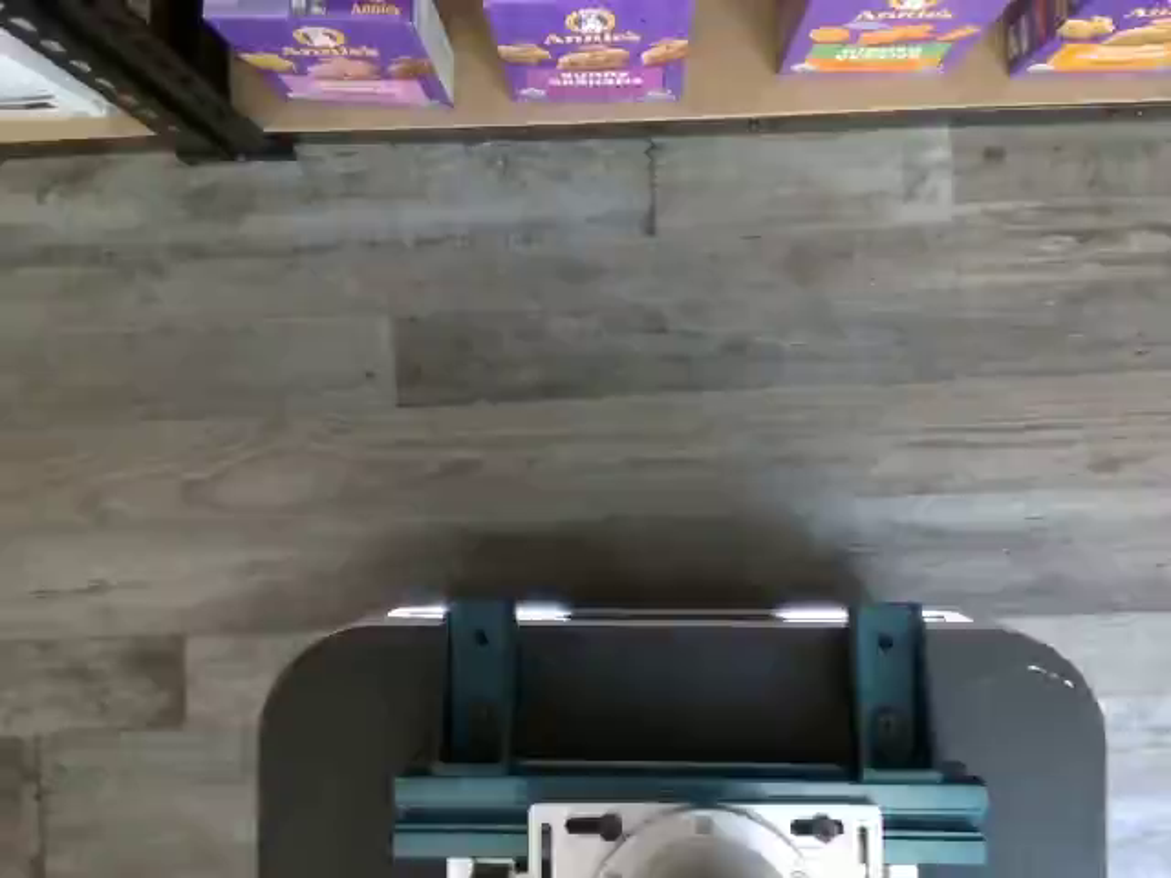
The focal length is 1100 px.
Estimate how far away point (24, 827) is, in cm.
99.0
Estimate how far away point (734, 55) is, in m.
0.920
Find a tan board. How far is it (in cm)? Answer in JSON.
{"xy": [734, 83], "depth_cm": 92.0}
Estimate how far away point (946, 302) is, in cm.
98.3
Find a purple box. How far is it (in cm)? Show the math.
Location: (568, 53)
Edge pixels: (498, 51), (687, 51)
Size in the image = 687 − 498 = 189 px
Actual size ≈ 13.7 cm
Distance = focal length × actual size ÷ size in the image = 1100 × 13.7 ÷ 189 = 79.7 cm
